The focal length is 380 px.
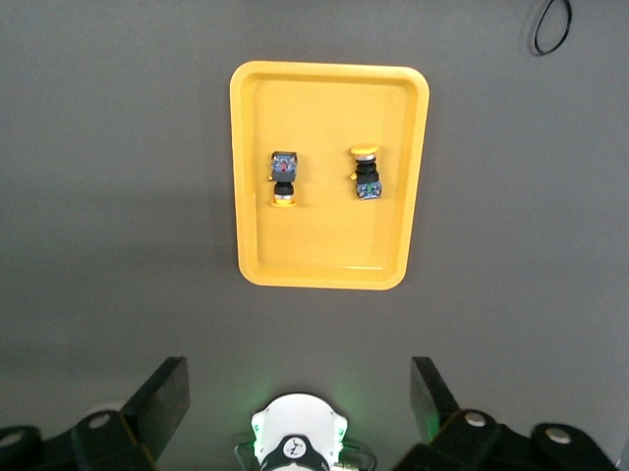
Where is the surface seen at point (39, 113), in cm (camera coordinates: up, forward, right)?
(18.1, 54.9, -40.5)

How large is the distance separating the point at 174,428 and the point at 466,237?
0.556 meters

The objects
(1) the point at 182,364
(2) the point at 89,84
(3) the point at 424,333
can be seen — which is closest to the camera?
(1) the point at 182,364

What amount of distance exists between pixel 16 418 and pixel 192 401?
0.377 m

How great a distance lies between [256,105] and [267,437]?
0.570 meters

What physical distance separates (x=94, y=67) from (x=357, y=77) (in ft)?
1.195

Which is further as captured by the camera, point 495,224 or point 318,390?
point 318,390

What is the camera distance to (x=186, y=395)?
151 mm

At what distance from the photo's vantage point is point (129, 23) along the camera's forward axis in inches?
19.81

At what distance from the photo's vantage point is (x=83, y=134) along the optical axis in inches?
22.03

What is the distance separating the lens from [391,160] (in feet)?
1.848

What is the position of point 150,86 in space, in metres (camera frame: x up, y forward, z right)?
(0.212, 0.533, -0.235)

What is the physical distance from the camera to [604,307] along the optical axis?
650 millimetres

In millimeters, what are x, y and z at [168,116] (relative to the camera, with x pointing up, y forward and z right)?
(175, 547, -215)

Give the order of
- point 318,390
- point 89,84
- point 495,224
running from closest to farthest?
point 89,84 → point 495,224 → point 318,390

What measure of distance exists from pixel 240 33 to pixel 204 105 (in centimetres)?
10.8

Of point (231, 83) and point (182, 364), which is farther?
point (231, 83)

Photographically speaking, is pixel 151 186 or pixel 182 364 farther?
pixel 151 186

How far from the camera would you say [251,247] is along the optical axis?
605 millimetres

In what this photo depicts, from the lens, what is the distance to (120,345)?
2.311 feet

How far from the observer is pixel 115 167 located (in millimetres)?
577

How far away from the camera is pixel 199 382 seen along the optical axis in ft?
2.405
